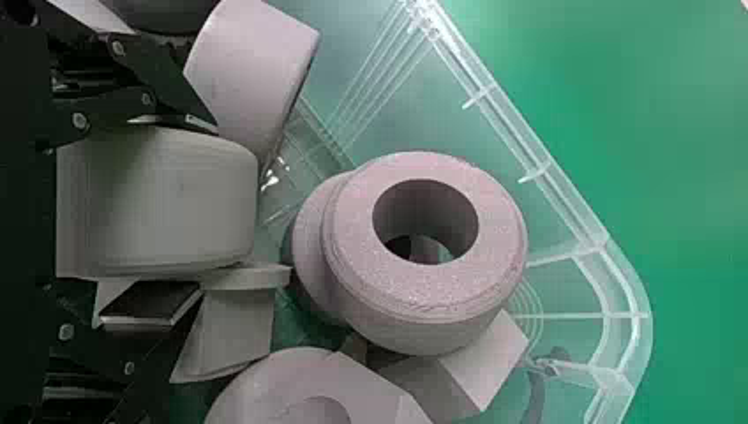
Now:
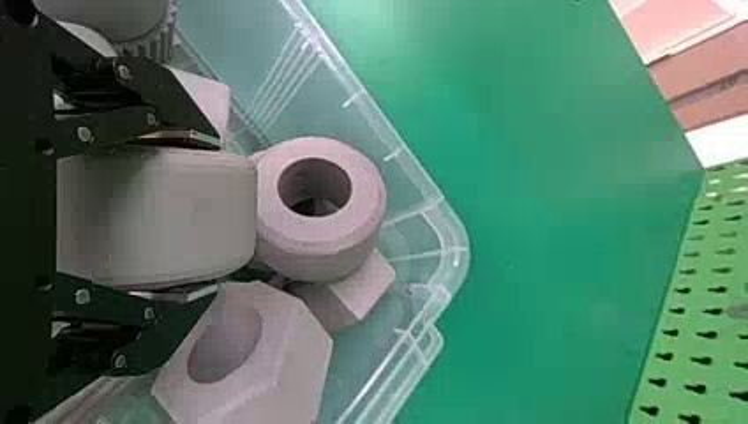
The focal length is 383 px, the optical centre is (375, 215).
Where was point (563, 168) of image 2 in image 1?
[705, 191]
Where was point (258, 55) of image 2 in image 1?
[345, 51]
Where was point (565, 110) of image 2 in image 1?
[701, 119]
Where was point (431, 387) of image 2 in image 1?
out of view
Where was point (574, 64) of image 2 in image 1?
[707, 64]
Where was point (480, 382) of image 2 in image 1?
out of view
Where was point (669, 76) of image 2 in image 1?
out of view
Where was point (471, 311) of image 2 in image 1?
hidden
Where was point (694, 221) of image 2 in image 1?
out of view
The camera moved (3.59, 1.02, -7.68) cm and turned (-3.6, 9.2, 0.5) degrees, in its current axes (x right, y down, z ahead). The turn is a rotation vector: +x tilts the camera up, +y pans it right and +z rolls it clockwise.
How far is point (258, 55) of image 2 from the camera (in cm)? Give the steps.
In image 1: (345, 51)
Lens distortion: small
Without the rotation = (345, 51) rotated by (3.6, -9.2, -0.5) degrees = (278, 17)
Parallax in y = 17 - 55 = -38 px
Pixels from centre = 17 - 215 = -198 px
Depth = (focal length · move down - pixels from centre · move ahead) / parallax = (383 · 1.02 - (-198) · (-7.68)) / (-38) = (390.66 - 1520.64) / (-38) = -1129.98 / (-38) = 29.7 cm
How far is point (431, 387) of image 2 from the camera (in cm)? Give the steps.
In image 1: out of view, so can't triangulate
Depth ≈ 41.5 cm
